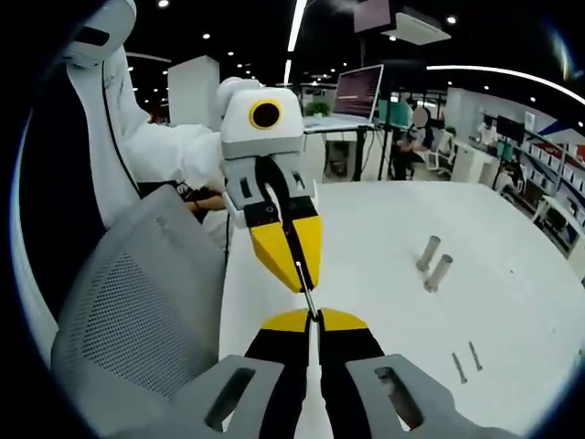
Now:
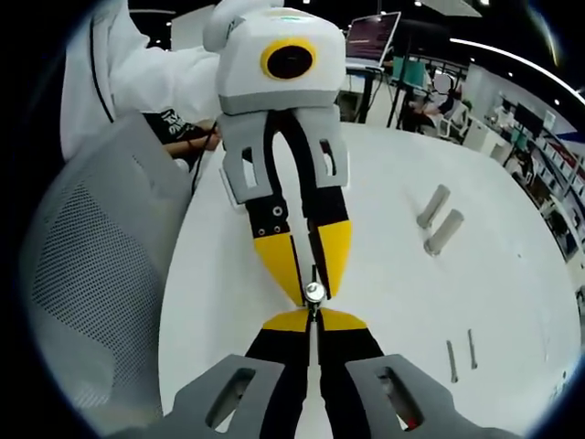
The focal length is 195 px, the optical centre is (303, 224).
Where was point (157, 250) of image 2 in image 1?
[202, 312]
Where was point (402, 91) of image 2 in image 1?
[390, 135]
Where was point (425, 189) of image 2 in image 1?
[420, 236]
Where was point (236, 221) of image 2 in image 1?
[271, 286]
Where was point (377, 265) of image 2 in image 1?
[389, 307]
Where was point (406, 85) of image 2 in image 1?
[392, 127]
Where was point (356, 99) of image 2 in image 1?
[346, 147]
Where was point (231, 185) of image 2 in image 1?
moved
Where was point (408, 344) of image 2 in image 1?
[420, 360]
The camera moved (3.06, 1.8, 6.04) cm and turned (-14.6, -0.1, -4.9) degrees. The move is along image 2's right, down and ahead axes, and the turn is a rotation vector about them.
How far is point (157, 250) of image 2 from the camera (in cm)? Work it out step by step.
Match in image 1: (202, 312)
Lens distortion: too large to triangulate
Depth ~ 19.0 cm
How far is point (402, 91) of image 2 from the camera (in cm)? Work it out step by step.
Match in image 1: (390, 135)
Lens distortion: too large to triangulate
Depth ~ 146.3 cm
